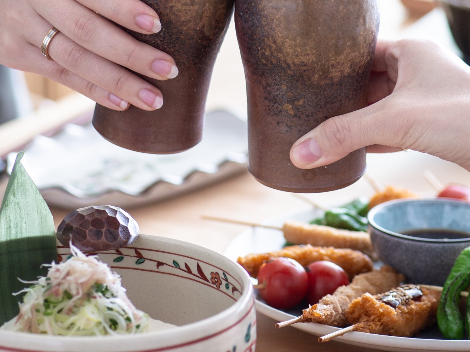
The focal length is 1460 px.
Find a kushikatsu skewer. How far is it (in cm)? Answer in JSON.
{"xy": [310, 233], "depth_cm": 94.0}
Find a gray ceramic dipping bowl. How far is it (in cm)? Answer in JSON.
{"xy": [428, 249], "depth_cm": 87.7}
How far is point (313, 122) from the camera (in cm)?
81.4
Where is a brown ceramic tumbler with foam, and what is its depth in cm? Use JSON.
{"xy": [184, 14], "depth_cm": 80.6}
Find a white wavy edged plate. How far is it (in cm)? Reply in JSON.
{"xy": [130, 171], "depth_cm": 107.8}
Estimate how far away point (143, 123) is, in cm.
83.8
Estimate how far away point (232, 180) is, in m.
1.07
